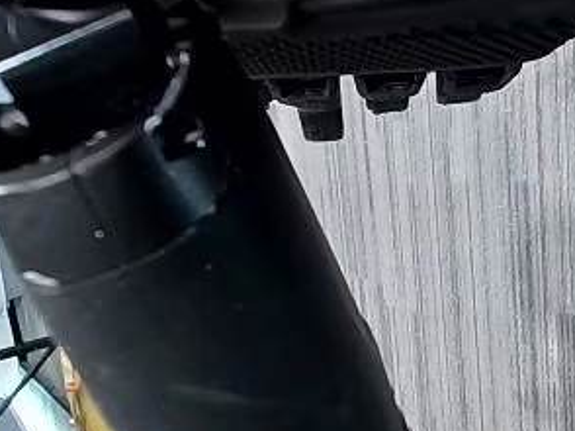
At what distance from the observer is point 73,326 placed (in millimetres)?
69

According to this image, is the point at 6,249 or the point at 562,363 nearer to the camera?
the point at 6,249

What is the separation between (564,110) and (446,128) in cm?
18.4

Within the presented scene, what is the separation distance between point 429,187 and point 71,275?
85.1cm

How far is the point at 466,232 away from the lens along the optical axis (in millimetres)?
831

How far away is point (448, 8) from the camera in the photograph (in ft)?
0.190

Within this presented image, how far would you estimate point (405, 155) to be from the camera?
910 millimetres

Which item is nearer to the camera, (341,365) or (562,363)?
(341,365)

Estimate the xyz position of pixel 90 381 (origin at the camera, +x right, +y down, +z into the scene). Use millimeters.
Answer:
(-24, 20, 74)

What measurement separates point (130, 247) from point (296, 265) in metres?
0.020

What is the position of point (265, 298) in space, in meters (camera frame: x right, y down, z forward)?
(-0.002, 0.010, 0.069)

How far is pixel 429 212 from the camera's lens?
889mm

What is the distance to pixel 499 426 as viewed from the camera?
84.0 cm

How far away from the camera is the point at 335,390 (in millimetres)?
76

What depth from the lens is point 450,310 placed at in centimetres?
88.3

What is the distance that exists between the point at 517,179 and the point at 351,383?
0.731 metres

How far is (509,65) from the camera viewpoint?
0.082 metres

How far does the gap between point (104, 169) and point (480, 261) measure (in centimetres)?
81.7

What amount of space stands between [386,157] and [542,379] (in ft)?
1.331

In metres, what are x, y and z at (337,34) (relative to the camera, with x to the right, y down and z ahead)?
(0.006, -0.020, 0.065)
